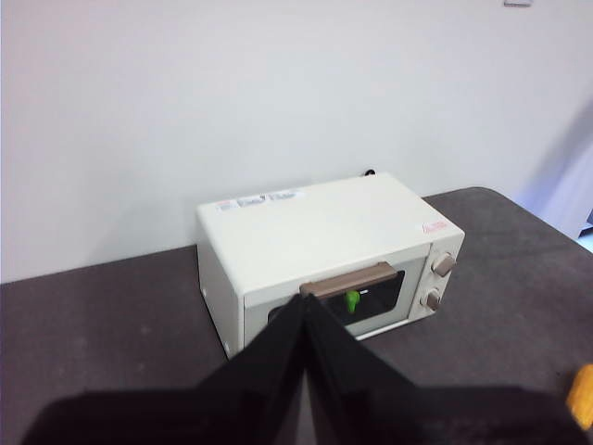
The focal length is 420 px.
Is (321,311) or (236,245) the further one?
(236,245)

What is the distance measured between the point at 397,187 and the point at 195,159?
37.4 centimetres

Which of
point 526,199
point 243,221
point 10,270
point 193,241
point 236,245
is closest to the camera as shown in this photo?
point 236,245

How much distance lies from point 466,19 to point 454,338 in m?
0.648

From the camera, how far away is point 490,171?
120.2 centimetres

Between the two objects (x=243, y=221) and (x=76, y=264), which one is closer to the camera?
(x=243, y=221)

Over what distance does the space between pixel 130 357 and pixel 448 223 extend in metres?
0.530

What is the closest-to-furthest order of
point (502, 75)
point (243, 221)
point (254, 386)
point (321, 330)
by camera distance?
point (254, 386) < point (321, 330) < point (243, 221) < point (502, 75)

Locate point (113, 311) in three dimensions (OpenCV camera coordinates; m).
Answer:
(-0.322, 0.151, 0.718)

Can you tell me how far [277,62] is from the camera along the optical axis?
0.757 meters

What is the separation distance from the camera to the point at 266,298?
517 mm

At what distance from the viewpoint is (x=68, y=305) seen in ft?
2.368

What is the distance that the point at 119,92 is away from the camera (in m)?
0.672

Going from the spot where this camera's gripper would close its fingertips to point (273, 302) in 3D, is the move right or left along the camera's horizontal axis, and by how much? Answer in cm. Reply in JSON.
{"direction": "left", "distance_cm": 3.8}

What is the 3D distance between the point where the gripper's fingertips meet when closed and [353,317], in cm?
53.1

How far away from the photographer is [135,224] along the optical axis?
2.668 feet

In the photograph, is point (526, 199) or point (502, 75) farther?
point (526, 199)

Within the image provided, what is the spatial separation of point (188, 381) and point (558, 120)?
3.908 feet

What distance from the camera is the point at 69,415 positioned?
5.4cm

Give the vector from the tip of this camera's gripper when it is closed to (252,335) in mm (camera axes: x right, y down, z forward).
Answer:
(-67, 116, 424)

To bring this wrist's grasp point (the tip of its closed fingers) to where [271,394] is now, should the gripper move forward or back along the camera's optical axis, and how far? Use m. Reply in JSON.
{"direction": "back", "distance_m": 0.046}

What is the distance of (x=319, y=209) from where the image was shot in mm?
653

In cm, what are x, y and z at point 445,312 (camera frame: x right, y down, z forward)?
(26.0, 16.5, 77.5)

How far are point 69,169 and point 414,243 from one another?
0.569 meters

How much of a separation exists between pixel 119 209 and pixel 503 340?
2.379 ft

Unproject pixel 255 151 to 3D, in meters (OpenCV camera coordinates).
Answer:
(-0.096, -0.143, 0.838)

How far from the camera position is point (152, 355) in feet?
2.143
